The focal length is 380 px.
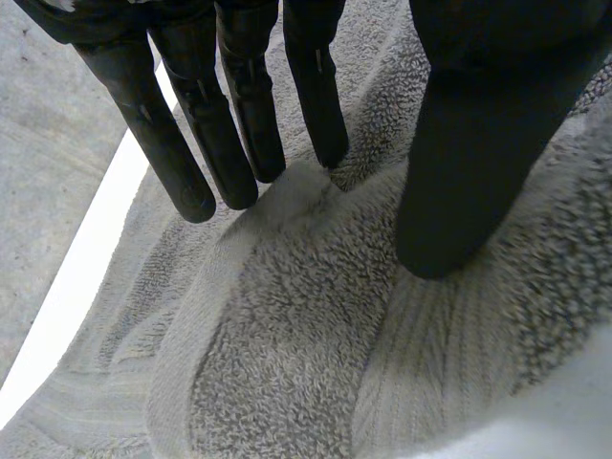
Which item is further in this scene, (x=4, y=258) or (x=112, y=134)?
(x=112, y=134)

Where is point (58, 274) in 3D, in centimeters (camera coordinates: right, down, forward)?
(-33.5, 5.7, 50.2)

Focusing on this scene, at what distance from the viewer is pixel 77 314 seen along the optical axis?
41.3cm

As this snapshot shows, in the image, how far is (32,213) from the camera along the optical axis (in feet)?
1.643

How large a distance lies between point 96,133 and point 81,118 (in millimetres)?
28

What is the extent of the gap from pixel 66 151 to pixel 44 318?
0.778 ft

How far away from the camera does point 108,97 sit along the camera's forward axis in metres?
0.587

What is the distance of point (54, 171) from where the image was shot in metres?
0.524

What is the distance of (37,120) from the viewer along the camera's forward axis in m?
0.516

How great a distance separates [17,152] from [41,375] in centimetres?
29.6

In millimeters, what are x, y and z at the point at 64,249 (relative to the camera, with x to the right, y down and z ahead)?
(-340, 23, 522)

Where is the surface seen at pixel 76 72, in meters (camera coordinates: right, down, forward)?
(-0.345, -0.241, 0.558)

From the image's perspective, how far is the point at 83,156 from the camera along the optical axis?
55.3 centimetres

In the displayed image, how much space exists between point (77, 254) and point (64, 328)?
0.112 metres

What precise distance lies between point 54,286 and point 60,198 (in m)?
0.125

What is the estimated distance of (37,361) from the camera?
0.424 meters

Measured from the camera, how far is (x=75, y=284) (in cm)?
45.6

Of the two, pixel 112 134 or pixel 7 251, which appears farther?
pixel 112 134

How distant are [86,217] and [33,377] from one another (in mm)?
221

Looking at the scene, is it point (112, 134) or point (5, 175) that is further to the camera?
point (112, 134)

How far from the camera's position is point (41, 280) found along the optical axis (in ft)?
1.641
